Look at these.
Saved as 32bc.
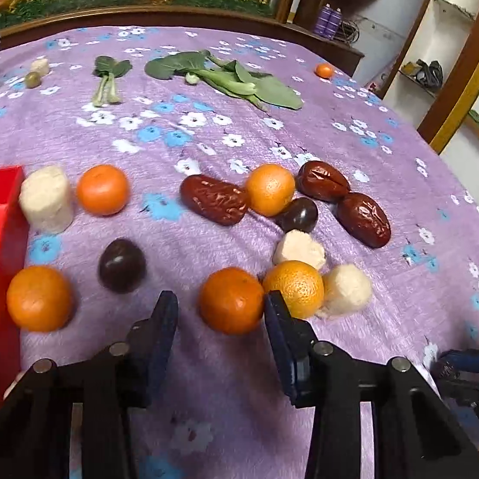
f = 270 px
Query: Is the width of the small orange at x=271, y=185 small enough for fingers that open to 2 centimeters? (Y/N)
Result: N
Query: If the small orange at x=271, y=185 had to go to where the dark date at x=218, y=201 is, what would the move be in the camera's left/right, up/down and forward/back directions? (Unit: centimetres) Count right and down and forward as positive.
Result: [-3.3, 1.1, -0.5]
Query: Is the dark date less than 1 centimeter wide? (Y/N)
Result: N
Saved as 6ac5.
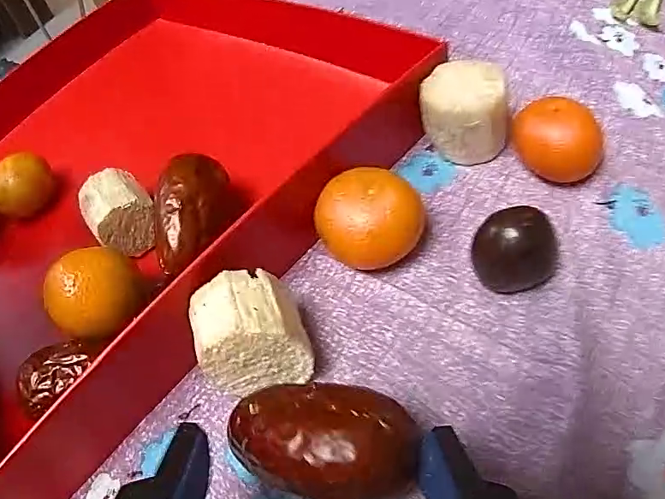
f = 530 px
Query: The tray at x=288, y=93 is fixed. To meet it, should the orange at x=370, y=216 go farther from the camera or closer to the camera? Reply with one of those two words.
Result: farther
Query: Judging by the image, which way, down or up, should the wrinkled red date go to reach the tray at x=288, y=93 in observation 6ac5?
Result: up
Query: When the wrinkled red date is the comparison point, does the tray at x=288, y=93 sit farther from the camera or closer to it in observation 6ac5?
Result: farther
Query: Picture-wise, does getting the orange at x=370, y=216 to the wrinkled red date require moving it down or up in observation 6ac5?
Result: down
